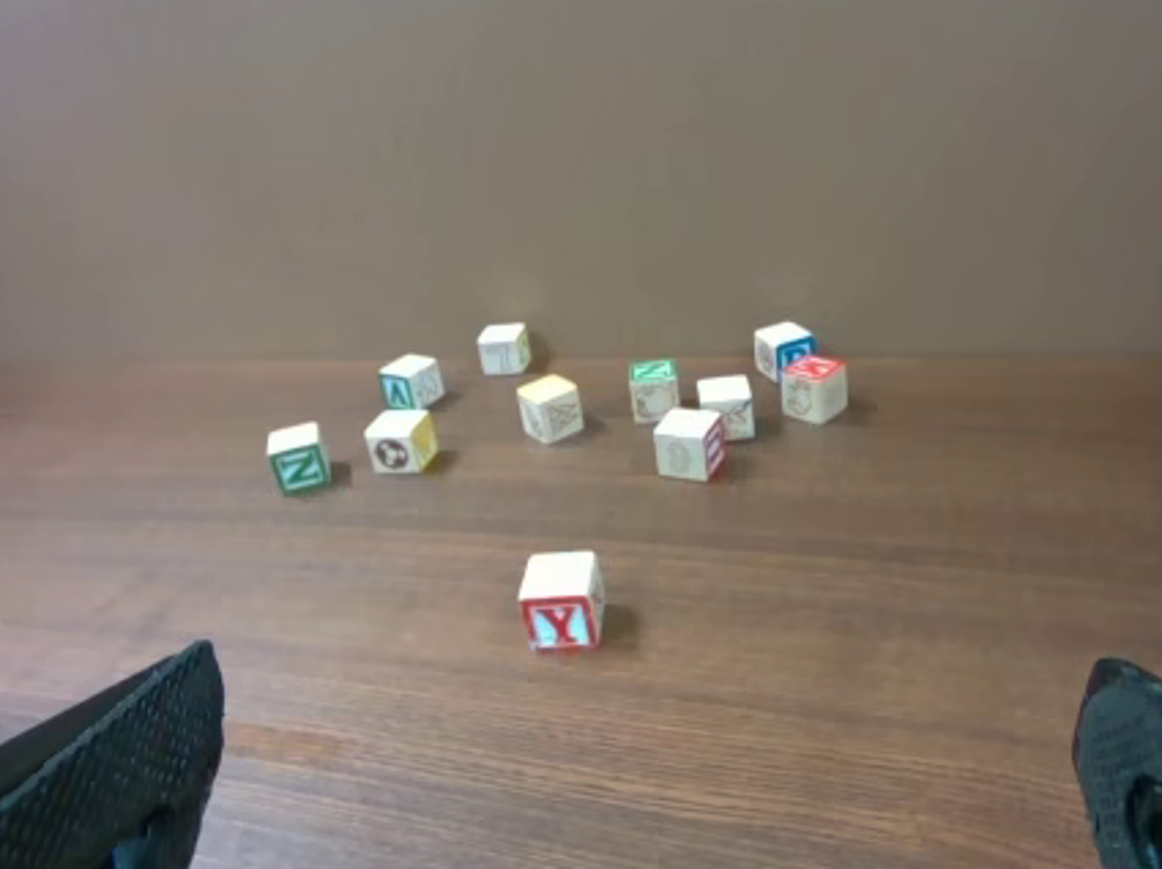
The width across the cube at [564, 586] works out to 1.4 inches.
